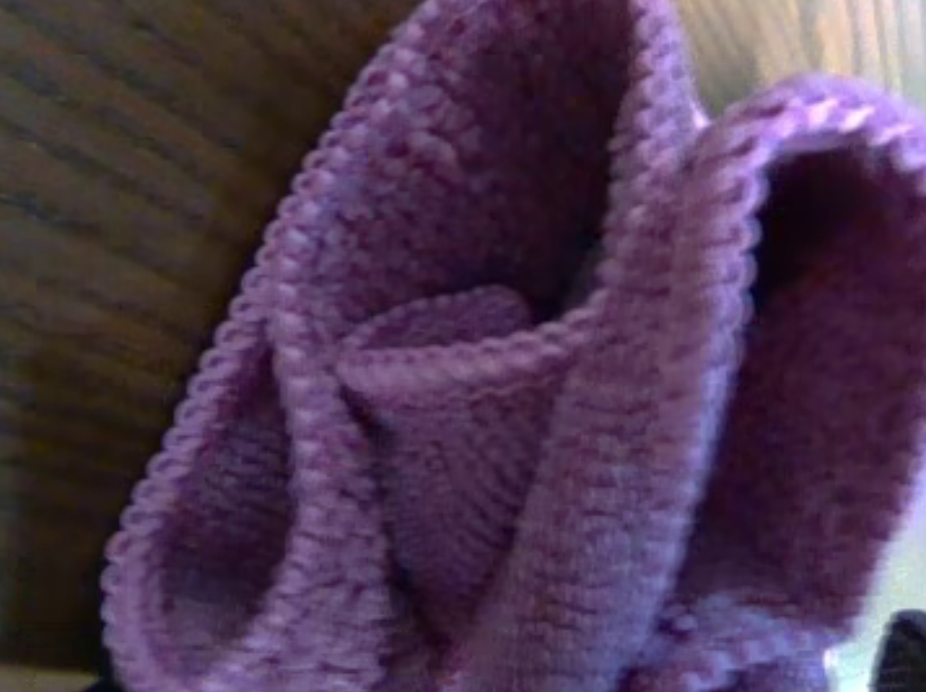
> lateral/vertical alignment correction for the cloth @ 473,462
5 millimeters left; 30 millimeters up
